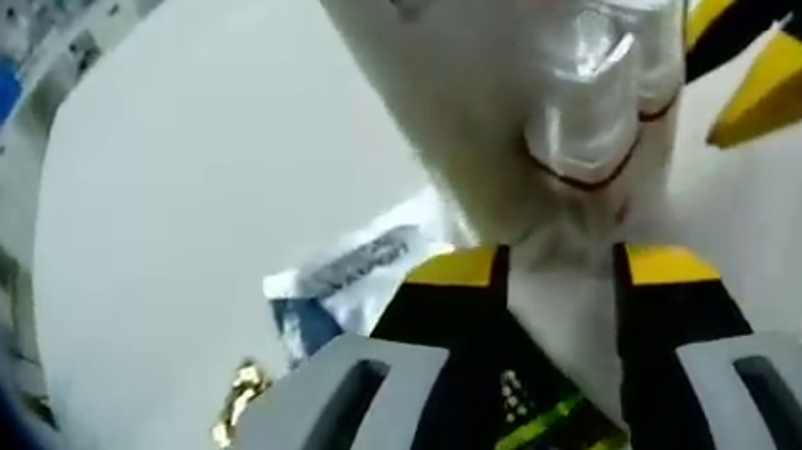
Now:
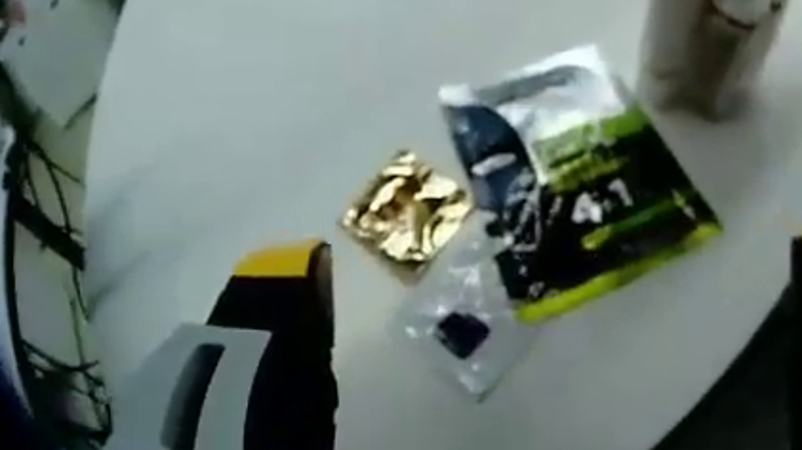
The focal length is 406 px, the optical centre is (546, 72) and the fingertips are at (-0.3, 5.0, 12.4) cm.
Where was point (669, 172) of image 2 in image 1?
[542, 374]
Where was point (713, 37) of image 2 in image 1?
[554, 194]
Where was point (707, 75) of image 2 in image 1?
[568, 236]
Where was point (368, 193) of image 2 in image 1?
[228, 406]
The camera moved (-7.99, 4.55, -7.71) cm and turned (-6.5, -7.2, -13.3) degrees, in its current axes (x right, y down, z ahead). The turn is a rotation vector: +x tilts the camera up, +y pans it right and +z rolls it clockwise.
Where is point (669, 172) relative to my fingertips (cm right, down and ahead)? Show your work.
In image 1: (542, 374)
Lens distortion: too large to triangulate
Estimated depth ≈ 21.9 cm
Right of the camera ≈ 7.0 cm
Down from the camera ≈ 5.7 cm
From the fingertips = (right, down, depth) - fingertips = (7.0, 5.7, 21.9) - (-0.3, 5.0, 12.4) = (7.3, 0.7, 9.5) cm
Would the fingertips close on that exact spot? no
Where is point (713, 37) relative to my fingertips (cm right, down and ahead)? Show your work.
In image 1: (554, 194)
Lens distortion: too large to triangulate
Estimated depth ≈ 20.3 cm
Right of the camera ≈ 8.9 cm
Down from the camera ≈ -1.9 cm
From the fingertips = (right, down, depth) - fingertips = (8.9, -1.9, 20.3) - (-0.3, 5.0, 12.4) = (9.2, -6.9, 7.9) cm
Would the fingertips close on that exact spot? no
